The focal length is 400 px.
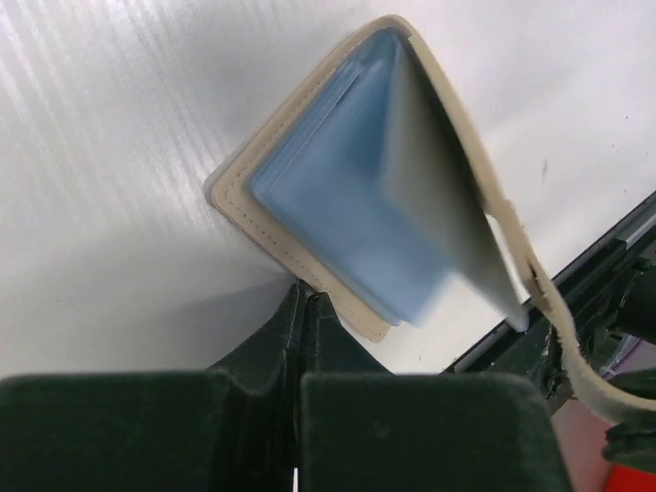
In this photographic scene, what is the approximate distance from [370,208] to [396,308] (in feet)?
0.155

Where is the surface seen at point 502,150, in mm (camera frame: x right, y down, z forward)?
(85, -50, 196)

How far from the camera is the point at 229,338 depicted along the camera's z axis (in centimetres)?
14.0

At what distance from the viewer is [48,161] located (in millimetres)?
96

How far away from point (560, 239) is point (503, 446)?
26.9 cm

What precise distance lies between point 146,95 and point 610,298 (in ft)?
1.222

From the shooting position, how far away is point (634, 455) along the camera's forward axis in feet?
0.268

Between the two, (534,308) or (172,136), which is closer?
(172,136)

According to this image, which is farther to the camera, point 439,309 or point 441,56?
point 439,309

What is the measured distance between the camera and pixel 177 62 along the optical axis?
105mm

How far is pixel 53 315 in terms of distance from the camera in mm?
107

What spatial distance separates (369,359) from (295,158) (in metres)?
0.068

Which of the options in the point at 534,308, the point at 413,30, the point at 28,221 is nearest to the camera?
the point at 28,221

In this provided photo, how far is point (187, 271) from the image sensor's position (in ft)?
0.407

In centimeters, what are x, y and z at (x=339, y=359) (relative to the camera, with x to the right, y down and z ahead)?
(0.2, 2.3, 8.4)

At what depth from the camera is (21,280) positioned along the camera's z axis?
10.0 centimetres

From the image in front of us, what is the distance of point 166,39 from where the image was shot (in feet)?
0.334
